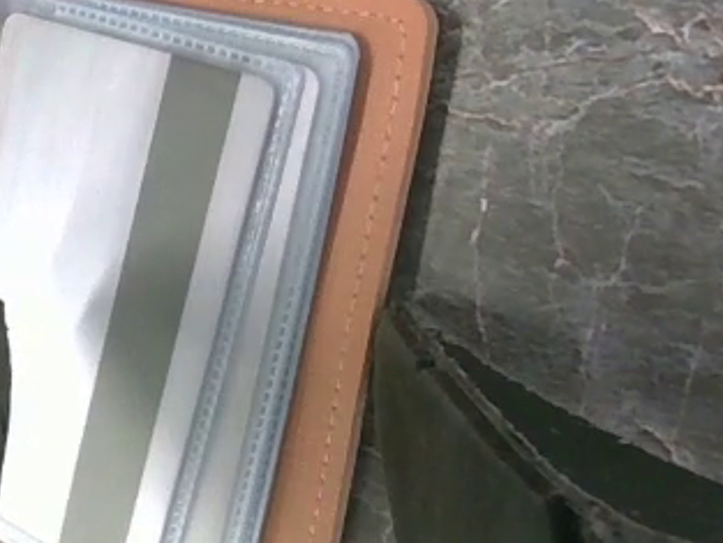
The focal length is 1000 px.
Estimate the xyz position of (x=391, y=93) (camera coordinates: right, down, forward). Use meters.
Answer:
(0.004, -0.027, 0.150)

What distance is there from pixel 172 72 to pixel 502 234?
56 millimetres

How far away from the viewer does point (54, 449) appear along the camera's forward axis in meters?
0.165

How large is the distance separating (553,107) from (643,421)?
0.045 meters

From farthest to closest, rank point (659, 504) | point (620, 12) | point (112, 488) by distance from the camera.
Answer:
1. point (112, 488)
2. point (620, 12)
3. point (659, 504)

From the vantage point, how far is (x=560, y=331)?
14.9 centimetres

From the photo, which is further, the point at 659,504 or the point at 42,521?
the point at 42,521

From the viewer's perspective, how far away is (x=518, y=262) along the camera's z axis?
150 millimetres

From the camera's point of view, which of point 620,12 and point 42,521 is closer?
point 620,12

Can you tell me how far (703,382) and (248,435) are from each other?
0.212 feet

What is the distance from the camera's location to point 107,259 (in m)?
0.159

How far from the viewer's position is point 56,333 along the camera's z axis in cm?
16.3

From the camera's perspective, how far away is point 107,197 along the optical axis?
6.25 inches

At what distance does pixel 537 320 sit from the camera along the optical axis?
0.150m

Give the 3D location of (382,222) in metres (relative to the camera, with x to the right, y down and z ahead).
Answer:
(0.003, -0.007, 0.151)

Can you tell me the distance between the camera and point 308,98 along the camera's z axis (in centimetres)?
14.8

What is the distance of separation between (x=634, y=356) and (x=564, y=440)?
5.3 centimetres

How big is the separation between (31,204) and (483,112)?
76 mm

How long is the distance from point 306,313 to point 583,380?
0.132 feet

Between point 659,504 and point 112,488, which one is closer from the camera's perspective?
point 659,504

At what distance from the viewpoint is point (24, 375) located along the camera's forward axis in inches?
6.53

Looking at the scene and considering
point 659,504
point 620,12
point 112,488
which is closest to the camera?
point 659,504

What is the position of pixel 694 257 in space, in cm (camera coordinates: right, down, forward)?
(4.4, -0.2, 14.2)
